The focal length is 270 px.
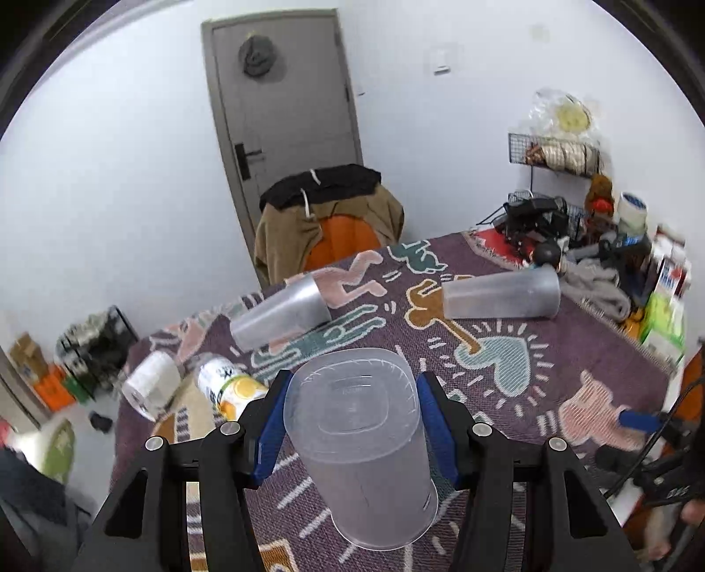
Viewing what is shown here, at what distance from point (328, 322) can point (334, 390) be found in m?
0.34

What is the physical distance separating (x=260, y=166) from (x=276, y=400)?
1.66 metres

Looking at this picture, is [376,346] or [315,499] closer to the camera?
[315,499]

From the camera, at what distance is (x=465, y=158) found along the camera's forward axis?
938mm

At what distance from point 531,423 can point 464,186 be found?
105.3 cm

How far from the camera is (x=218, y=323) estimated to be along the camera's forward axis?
448 mm

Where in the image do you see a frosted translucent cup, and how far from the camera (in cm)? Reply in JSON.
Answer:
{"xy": [361, 443], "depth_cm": 8.9}

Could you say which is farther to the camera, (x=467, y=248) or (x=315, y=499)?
(x=467, y=248)

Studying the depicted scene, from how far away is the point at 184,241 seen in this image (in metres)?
1.39

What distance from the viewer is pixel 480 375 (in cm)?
31.1

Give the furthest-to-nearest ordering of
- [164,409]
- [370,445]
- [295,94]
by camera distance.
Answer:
[295,94] → [164,409] → [370,445]

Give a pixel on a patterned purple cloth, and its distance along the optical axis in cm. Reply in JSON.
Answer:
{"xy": [506, 397], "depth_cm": 27.5}

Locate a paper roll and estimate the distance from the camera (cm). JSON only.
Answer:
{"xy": [150, 386], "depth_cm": 28.8}

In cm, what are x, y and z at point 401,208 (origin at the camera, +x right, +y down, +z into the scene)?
(19.2, -40.5, 106.6)

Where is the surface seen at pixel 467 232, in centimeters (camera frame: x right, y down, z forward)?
(27.1, -17.5, 59.7)

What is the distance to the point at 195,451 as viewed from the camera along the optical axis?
0.215 ft

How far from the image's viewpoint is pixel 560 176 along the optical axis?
59.5cm

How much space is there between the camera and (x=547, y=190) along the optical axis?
66.4cm

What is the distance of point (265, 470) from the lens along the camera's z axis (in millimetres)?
68

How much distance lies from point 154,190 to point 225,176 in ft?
1.48

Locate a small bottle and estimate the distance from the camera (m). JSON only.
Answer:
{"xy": [230, 386], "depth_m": 0.273}
